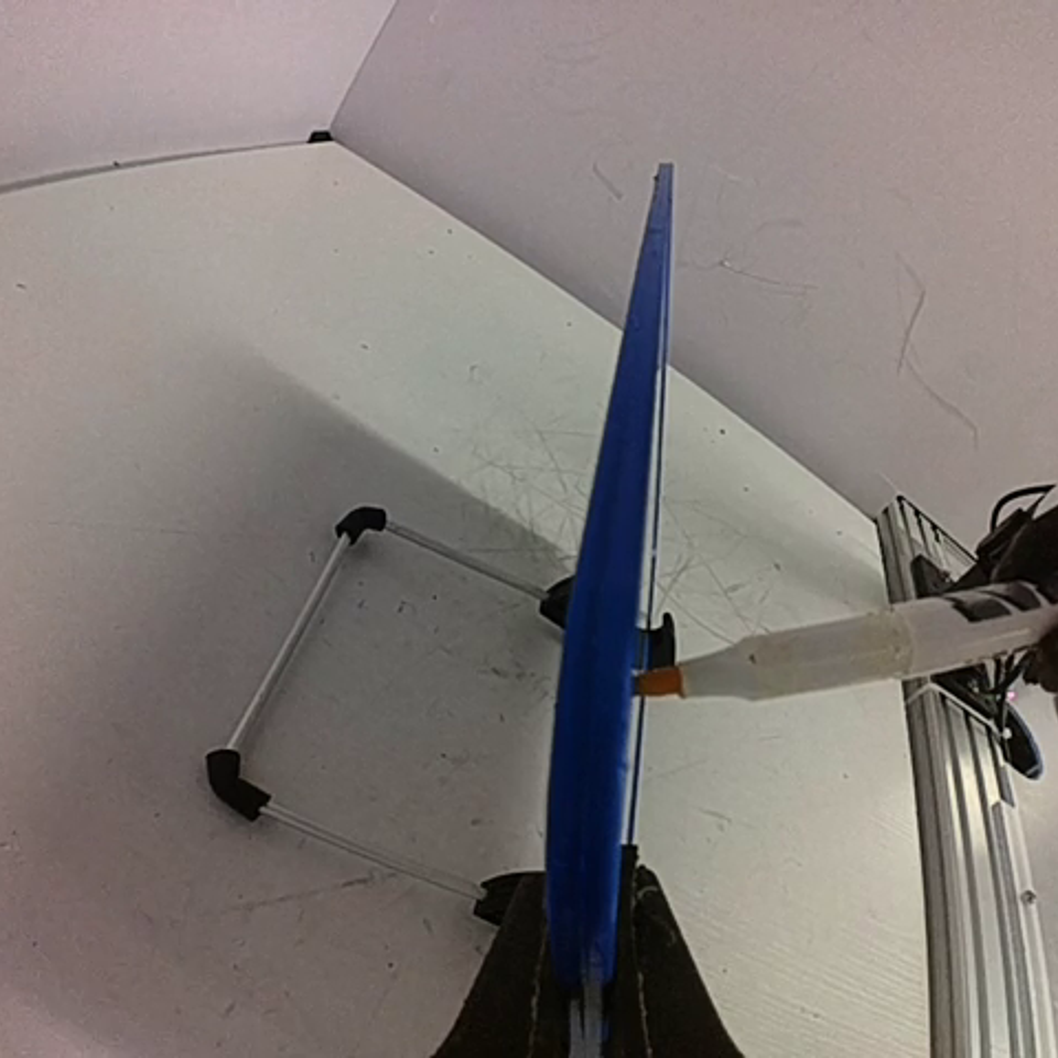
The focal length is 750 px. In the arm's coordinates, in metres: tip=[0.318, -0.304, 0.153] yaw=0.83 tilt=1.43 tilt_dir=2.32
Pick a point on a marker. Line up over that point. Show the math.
Marker: at (924, 638)
Where the gripper would land: below the picture
Offset right in the picture ~ 0.021 m
Offset up in the picture ~ 0.018 m
Picture right, in the arm's axes = (cos(yaw), sin(yaw)) = (cos(0.83), sin(0.83)) = (0.675, 0.738)
Picture up, in the arm's axes = (-sin(yaw), cos(yaw)) = (-0.738, 0.675)
Move = offset right * picture right + offset up * picture up = 0.021 * (0.675, 0.738) + 0.018 * (-0.738, 0.675) = (0.001, 0.028) m
New position = tip + move = (0.318, -0.304) + (0.001, 0.028) = (0.319, -0.276) m
Length of the move = sqrt(0.001**2 + 0.028**2) = 0.028 m
Lined up before moving (within 0.02 m)? 0.028 >= 0.02, so no
